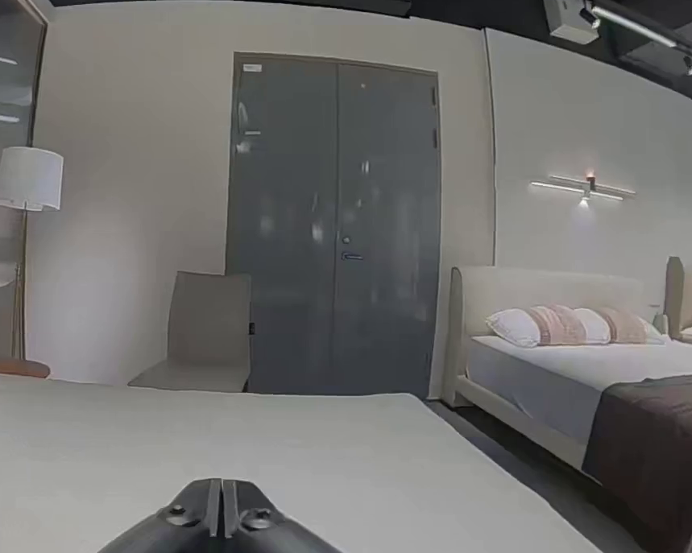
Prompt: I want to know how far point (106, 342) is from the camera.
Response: approx. 259.6cm

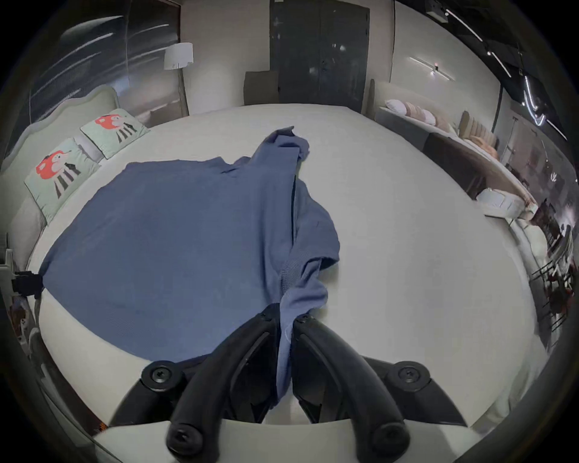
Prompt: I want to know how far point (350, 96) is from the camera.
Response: approx. 201.5cm

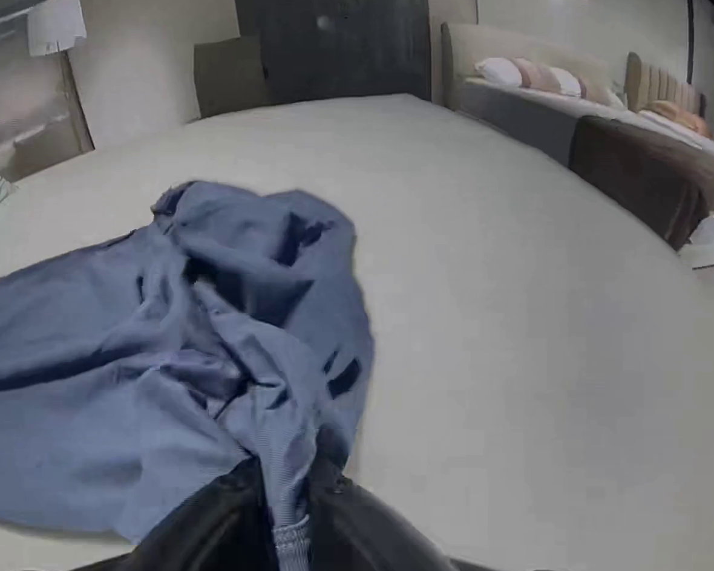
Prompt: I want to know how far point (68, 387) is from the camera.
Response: approx. 14.8cm

